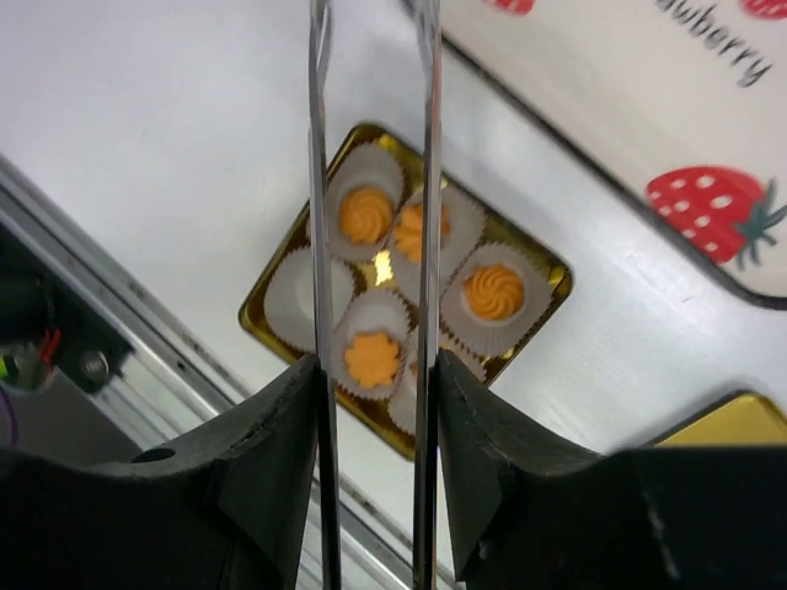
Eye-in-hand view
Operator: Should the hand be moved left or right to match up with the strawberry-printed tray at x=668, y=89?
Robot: right
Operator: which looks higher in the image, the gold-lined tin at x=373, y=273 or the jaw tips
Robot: the gold-lined tin at x=373, y=273
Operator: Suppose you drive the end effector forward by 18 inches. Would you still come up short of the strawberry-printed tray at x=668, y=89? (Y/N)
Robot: N
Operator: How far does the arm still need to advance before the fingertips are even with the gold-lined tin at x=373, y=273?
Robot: 15.0 centimeters
